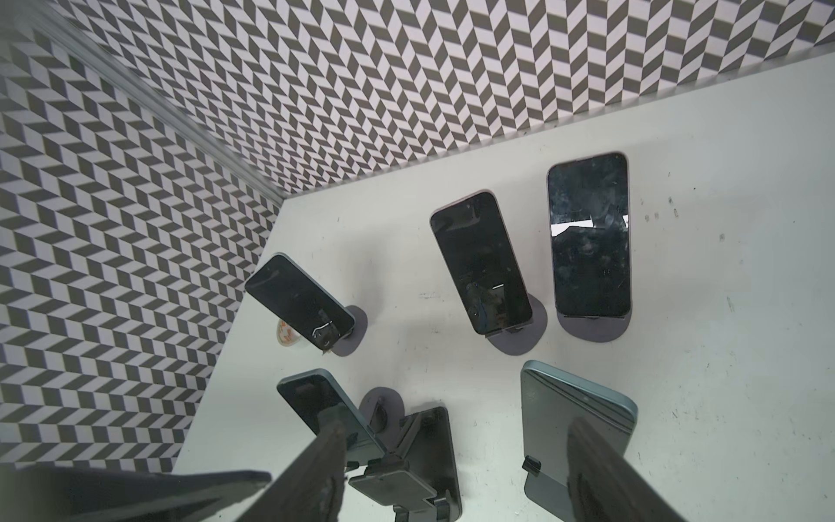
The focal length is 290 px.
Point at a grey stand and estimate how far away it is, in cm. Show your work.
Pixel: (514, 341)
Opposite edges: (501, 351), (543, 307)
Size in pixels = √((543 - 501)² + (351 - 307)²) = 61 px
Actual size ≈ 7.8 cm
Distance = focal length × actual size / size in pixels = 290 × 7.8 / 61 = 37.1 cm
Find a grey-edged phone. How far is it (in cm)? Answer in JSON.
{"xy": [587, 183], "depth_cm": 26.9}
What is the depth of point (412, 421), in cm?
36.3
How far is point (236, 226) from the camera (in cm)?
73.1
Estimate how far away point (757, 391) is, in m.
0.267
